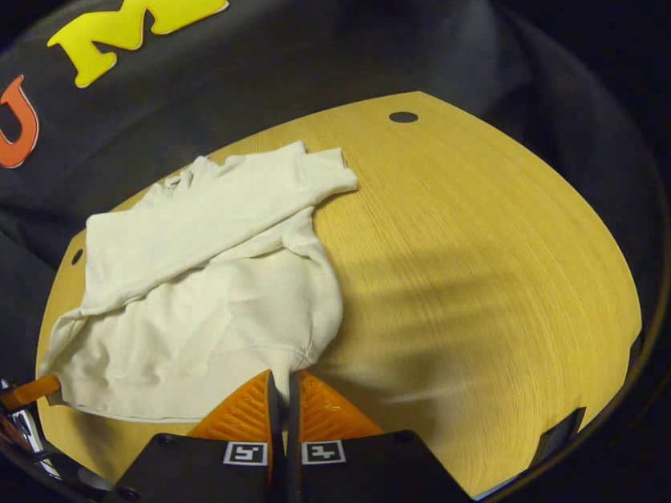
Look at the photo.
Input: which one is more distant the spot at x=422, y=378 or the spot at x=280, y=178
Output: the spot at x=280, y=178
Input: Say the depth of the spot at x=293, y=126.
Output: about 49.1 centimetres
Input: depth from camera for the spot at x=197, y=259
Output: about 26.8 centimetres
